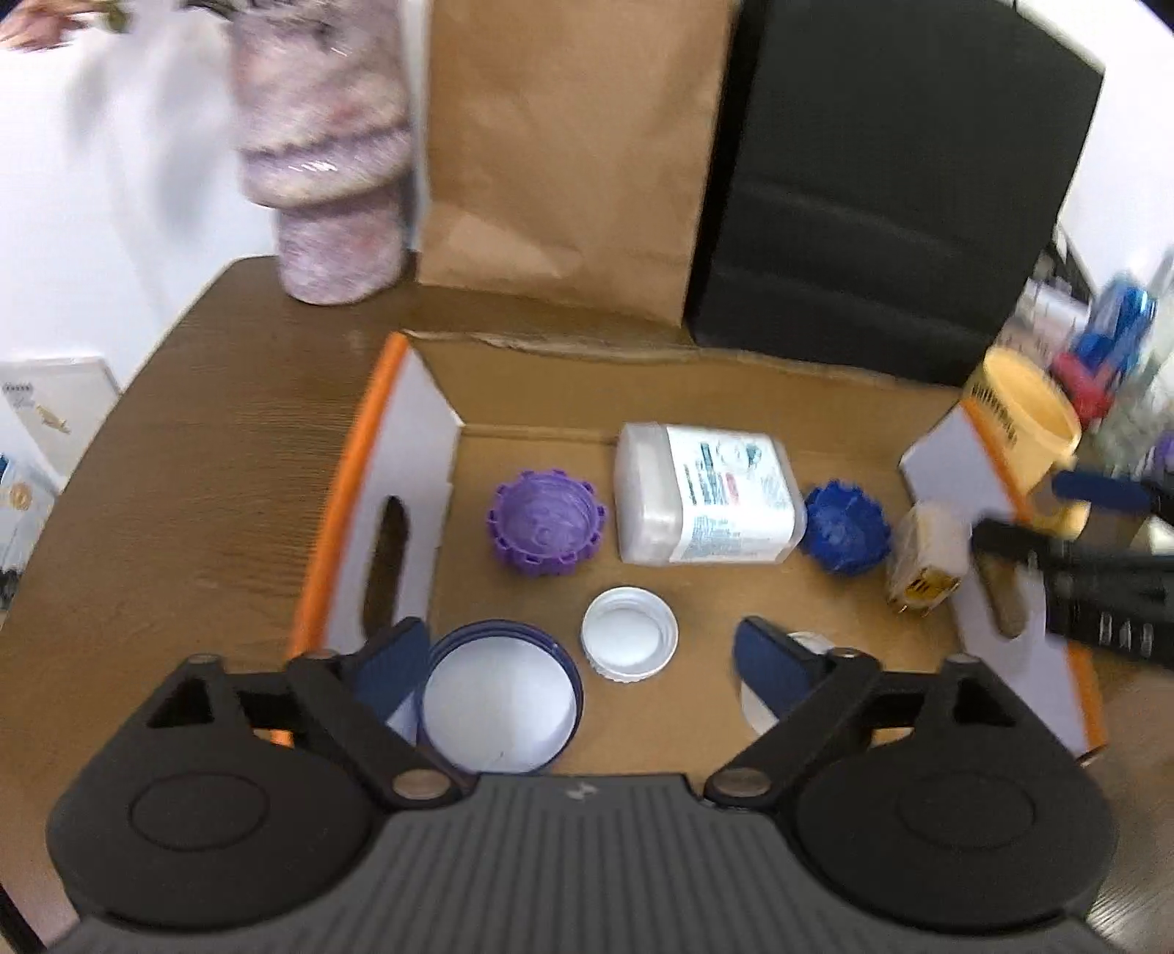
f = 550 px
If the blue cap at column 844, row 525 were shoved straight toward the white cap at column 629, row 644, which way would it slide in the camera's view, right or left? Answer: left
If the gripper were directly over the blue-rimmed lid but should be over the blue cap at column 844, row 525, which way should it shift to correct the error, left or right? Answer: right
